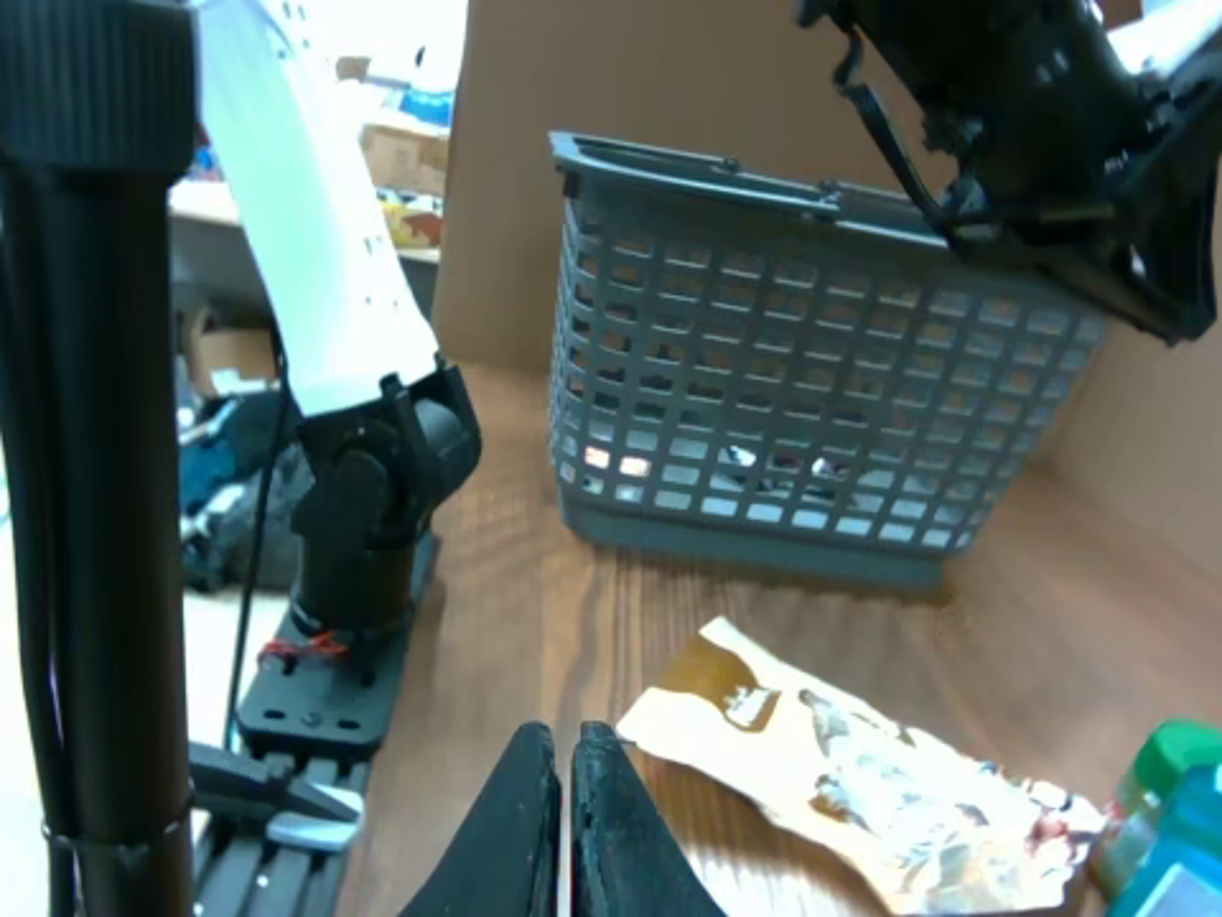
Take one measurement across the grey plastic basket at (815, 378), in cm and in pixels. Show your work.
Actual size ≈ 35.5 cm
Edges: (557, 333), (1049, 415)
Size in the image = sqrt((1049 - 557)^2 + (415 - 333)^2) = 499 px
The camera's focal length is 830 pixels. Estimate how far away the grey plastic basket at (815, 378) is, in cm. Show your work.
Depth = focal length * actual size / size in the image = 830 * 35.5 / 499 = 59.0 cm
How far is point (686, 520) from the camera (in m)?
0.625
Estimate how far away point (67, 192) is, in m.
0.126
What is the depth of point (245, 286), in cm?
192.6
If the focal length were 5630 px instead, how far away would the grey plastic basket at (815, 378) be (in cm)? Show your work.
Depth = focal length * actual size / size in the image = 5630 * 35.5 / 499 = 400.5 cm
